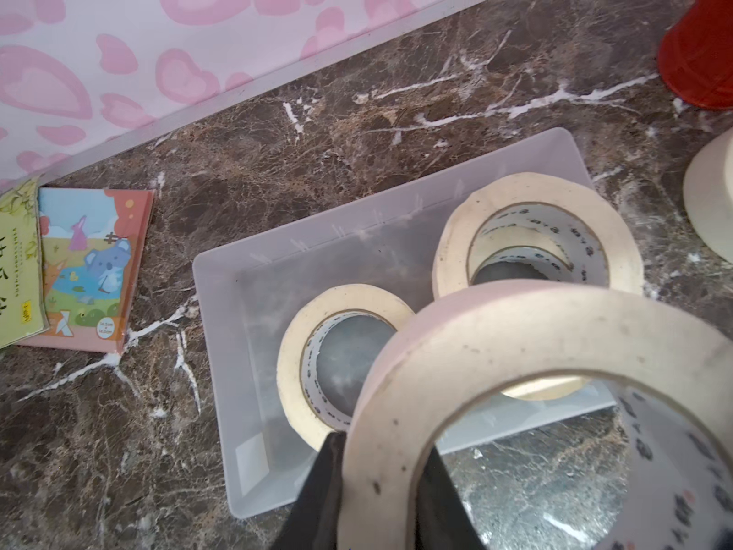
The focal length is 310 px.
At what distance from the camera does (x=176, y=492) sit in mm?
261

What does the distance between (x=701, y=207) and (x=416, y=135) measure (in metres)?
0.231

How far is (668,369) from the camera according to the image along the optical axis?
0.063 m

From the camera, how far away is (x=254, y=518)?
24.7 cm

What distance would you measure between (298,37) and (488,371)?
1.159 feet

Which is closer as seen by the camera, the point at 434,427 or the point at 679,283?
the point at 434,427

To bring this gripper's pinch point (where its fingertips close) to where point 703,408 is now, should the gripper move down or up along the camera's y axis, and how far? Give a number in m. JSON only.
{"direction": "up", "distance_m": 0.023}

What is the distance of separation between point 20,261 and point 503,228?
438 mm

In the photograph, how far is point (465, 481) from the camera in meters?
0.228

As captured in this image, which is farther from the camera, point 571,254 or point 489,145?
point 489,145

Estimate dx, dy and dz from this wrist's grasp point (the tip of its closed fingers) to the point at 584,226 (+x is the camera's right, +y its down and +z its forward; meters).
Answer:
(0.124, -0.077, 0.080)

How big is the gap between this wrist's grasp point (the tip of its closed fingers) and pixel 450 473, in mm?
173

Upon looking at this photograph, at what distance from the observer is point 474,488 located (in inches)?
8.92

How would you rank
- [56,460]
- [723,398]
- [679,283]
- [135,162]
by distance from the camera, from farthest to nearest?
[135,162] → [56,460] → [679,283] → [723,398]

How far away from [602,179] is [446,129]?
0.139 meters

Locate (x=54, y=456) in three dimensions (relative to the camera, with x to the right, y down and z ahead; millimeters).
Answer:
(-271, 148, 282)

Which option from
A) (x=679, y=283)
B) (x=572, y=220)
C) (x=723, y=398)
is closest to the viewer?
(x=723, y=398)

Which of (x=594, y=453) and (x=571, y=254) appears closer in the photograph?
(x=571, y=254)

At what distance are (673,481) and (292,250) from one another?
0.823ft

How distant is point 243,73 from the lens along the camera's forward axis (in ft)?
1.056

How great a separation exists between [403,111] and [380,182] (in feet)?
0.233

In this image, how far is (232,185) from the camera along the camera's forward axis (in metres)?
0.306

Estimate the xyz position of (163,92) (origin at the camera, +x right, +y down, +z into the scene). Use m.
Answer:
(-0.202, -0.171, 0.318)

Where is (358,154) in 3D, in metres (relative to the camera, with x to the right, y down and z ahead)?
(-0.007, -0.106, 0.291)

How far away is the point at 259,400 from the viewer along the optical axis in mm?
261

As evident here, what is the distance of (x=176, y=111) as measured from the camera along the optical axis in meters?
0.335

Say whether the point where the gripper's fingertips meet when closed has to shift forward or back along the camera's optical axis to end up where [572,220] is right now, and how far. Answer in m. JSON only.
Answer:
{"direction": "forward", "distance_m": 0.083}
